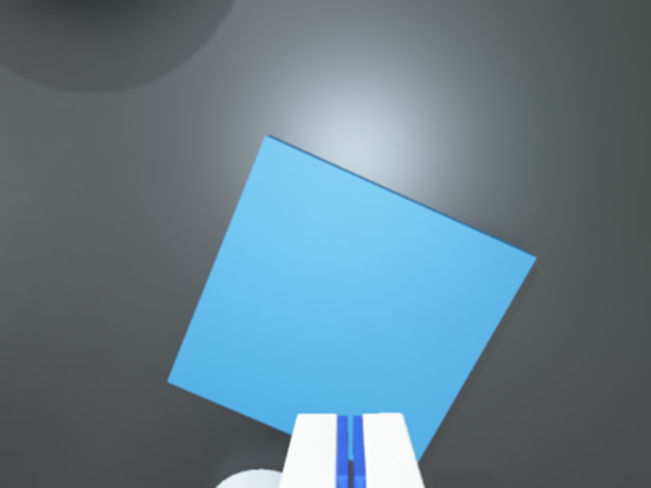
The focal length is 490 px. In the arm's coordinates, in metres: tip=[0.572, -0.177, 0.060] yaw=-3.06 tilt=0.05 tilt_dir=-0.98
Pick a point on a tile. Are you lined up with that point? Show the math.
Tile: at (343, 300)
Spot straight below the gripper: (353, 320)
Error right in the image ≈ -0.002 m
Error up in the image ≈ 0.007 m
Image right, in the arm's axes = (cos(yaw), sin(yaw)) = (cos(-3.06), sin(-3.06)) = (-0.997, -0.082)
Image up, in the arm's axes = (-sin(yaw), cos(yaw)) = (0.082, -0.997)
Move = error right × image right + error up × image up = -0.002 × (-0.997, -0.082) + 0.007 × (0.082, -0.997) = (0.003, -0.007) m
Goal = tip + move = (0.572, -0.177) + (0.003, -0.007) = (0.575, -0.184) m
Length of the move = √(0.003² + (-0.007)²) = 0.008 m
Lined up (within 0.02 m)? 0.008 < 0.02, so yes
